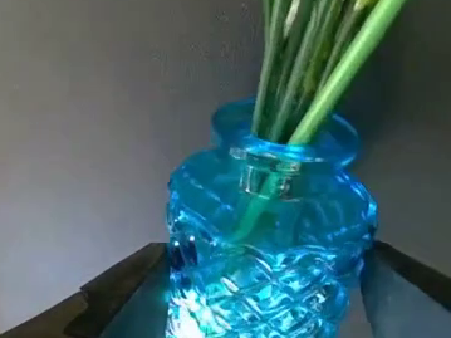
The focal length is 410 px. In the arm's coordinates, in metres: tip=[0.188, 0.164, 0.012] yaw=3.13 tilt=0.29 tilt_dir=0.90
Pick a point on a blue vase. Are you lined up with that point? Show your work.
Blue vase: at (273, 212)
Spot straight below the gripper: (270, 261)
Error right in the picture ~ 0.002 m
Error up in the picture ~ 0.027 m
Picture right, in the arm's axes = (cos(yaw), sin(yaw)) = (cos(3.13), sin(3.13)) = (-1.000, 0.012)
Picture up, in the arm's axes = (-sin(yaw), cos(yaw)) = (-0.012, -1.000)
Move = error right * picture right + error up * picture up = 0.002 * (-1.000, 0.012) + 0.027 * (-0.012, -1.000) = (-0.002, -0.027) m
Goal = tip + move = (0.188, 0.164) + (-0.002, -0.027) = (0.186, 0.137) m
Distance to move = sqrt((-0.002)**2 + (-0.027)**2) = 0.027 m
Lined up (within 0.02 m)? 0.027 >= 0.02, so no
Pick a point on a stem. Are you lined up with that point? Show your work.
Stem: at (314, 116)
Spot straight below the gripper: (270, 261)
Error right in the picture ~ 0.007 m
Error up in the picture ~ 0.045 m
Picture right, in the arm's axes = (cos(yaw), sin(yaw)) = (cos(3.13), sin(3.13)) = (-1.000, 0.012)
Picture up, in the arm's axes = (-sin(yaw), cos(yaw)) = (-0.012, -1.000)
Move = error right * picture right + error up * picture up = 0.007 * (-1.000, 0.012) + 0.045 * (-0.012, -1.000) = (-0.008, -0.045) m
Goal = tip + move = (0.188, 0.164) + (-0.008, -0.045) = (0.180, 0.119) m
Distance to move = sqrt((-0.008)**2 + (-0.045)**2) = 0.046 m
Lined up (within 0.02 m)? 0.046 >= 0.02, so no
